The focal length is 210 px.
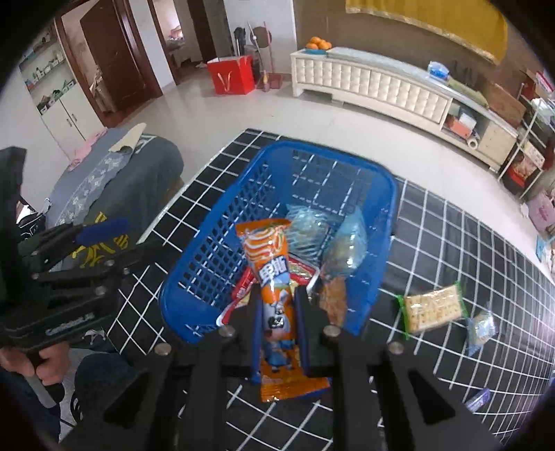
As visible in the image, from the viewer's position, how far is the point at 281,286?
10.7 centimetres

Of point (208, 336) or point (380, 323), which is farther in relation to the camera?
point (380, 323)

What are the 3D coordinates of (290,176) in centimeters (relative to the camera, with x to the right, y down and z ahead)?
(1.7, -8.3, 28.9)

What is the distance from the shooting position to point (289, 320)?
10.1 centimetres

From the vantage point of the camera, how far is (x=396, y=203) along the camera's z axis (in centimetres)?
19.1

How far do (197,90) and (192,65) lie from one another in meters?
1.730

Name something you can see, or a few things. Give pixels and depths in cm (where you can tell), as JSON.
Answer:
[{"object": "cracker pack", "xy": [434, 309], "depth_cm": 22.7}, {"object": "long orange snack pack", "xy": [271, 274], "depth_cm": 10.8}, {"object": "purple wrapper", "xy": [479, 399]}, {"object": "small clear bag", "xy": [480, 328]}, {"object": "blue plastic basket", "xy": [312, 148], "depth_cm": 23.9}]

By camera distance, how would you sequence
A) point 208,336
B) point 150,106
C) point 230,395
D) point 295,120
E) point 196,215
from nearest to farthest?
point 208,336 < point 230,395 < point 196,215 < point 295,120 < point 150,106

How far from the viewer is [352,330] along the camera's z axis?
0.141 metres

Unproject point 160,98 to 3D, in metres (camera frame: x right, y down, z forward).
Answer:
(-1.413, -1.645, 1.861)

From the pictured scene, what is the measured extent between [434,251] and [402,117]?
4.111 ft

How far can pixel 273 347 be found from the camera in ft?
0.315

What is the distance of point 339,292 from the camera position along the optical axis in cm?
20.1

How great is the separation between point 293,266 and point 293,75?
150.9 centimetres

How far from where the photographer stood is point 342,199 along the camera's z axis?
0.935ft

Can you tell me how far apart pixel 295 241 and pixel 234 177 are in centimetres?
19.9

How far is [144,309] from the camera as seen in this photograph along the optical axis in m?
0.281

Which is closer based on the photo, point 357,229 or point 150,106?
point 357,229
